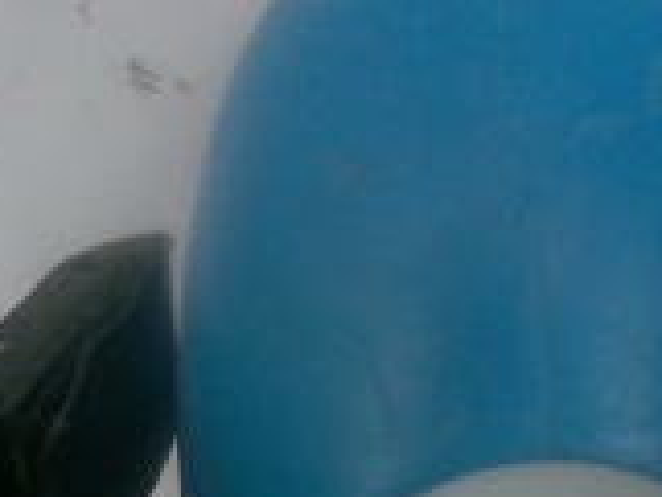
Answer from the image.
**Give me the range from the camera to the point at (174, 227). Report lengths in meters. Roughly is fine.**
Its depth is about 0.23 m.

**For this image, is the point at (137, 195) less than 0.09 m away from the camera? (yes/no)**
No.

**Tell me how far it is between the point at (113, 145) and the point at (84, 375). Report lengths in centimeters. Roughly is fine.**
That's roughly 15 cm.

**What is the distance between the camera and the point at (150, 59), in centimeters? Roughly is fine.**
The camera is 22 cm from the point at (150, 59).

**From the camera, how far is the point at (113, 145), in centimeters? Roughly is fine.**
It's roughly 22 cm from the lens.

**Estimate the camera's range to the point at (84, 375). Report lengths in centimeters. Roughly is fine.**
Estimated at 8 cm.

